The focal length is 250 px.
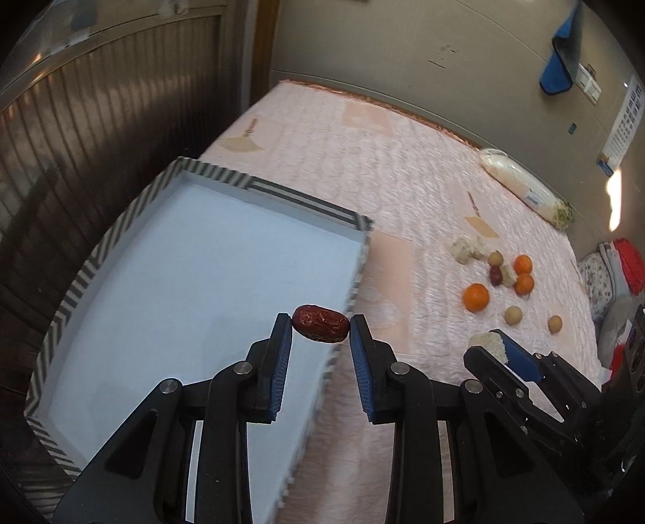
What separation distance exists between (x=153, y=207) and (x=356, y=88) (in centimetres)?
65.3

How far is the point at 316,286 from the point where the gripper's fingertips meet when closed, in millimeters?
91

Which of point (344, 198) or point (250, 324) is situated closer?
point (250, 324)

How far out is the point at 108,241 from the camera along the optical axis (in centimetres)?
16.7

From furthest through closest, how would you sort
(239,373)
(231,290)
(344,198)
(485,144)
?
1. (485,144)
2. (344,198)
3. (231,290)
4. (239,373)

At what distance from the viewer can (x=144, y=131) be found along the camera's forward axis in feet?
0.965

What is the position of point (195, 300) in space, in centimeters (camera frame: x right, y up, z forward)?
(-10.4, -3.2, 18.9)

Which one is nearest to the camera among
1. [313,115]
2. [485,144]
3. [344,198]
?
[344,198]

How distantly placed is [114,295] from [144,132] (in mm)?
295

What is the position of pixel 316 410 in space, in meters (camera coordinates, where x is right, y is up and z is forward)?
(-0.002, -0.104, 0.153)

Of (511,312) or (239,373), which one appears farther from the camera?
(511,312)

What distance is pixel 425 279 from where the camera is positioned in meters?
0.249

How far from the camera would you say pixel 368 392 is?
0.238ft

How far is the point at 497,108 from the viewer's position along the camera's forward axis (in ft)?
1.673

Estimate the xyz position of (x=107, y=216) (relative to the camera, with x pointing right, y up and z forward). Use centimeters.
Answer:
(-32.8, 7.2, 27.6)

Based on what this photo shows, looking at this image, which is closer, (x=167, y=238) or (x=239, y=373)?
(x=239, y=373)

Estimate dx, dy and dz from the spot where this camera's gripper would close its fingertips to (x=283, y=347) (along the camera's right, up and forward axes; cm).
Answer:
(-1.4, 0.1, -3.6)

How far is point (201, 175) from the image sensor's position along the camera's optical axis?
0.792 feet

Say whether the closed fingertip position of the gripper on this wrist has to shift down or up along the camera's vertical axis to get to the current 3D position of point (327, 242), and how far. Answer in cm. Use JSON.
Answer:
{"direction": "up", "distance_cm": 5.6}

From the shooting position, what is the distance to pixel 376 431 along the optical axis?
16.2cm

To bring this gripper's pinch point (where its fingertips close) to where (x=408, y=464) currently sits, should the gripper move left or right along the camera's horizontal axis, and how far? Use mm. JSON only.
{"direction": "right", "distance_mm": 21}

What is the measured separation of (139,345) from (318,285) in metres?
0.168

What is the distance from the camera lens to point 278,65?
22.29 inches

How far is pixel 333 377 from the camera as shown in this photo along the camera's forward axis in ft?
0.594

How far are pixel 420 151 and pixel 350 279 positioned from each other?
1.079 ft

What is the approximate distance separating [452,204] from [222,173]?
12.85 inches

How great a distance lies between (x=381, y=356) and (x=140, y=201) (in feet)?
0.811
